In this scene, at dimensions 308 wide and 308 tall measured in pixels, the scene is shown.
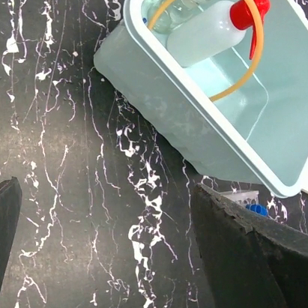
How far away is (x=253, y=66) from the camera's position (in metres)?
0.40

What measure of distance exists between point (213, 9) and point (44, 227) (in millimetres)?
337

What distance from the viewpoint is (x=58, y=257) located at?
37.8 centimetres

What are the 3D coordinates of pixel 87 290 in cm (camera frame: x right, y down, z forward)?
(-8.3, 17.0, 39.6)

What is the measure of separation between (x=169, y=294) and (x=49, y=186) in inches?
9.16

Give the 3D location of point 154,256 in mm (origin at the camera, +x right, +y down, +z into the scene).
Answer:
(-1, 142, 455)

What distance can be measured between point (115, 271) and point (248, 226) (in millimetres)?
359

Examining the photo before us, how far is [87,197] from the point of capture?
1.325 ft

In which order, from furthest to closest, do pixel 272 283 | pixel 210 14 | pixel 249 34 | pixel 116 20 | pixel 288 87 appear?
pixel 288 87
pixel 249 34
pixel 116 20
pixel 210 14
pixel 272 283

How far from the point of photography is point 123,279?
1.394 feet

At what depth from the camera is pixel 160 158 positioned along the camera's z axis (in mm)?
472

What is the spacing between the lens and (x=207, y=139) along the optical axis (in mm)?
388

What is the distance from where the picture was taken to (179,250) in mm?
480

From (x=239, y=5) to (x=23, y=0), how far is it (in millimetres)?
259

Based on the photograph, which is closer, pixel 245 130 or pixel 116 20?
pixel 116 20

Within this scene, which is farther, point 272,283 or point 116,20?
point 116,20

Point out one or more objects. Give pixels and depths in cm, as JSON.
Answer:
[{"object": "bin", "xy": [216, 154], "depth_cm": 40.7}]

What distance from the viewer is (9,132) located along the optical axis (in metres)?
0.35
